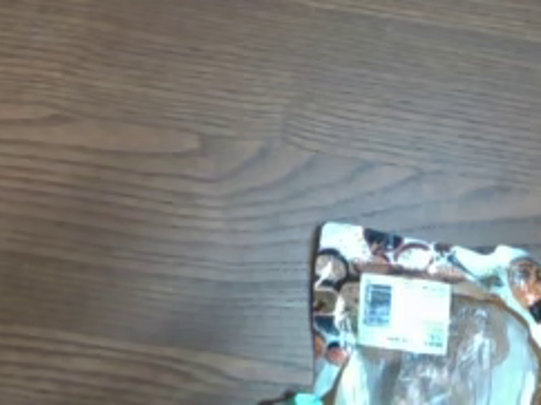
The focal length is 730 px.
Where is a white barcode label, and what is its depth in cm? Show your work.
Position in the image: (405, 305)
Opposite edges: (360, 309), (449, 319)
Size in the image = √((449 − 360)² + (319 − 309)²) = 90 px
Actual size ≈ 4.9 cm
Distance from the camera = focal length × actual size ÷ size in the image = 730 × 4.9 ÷ 90 = 39.7 cm
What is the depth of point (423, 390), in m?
0.398
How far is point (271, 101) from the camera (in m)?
0.429
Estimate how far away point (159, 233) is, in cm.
41.6
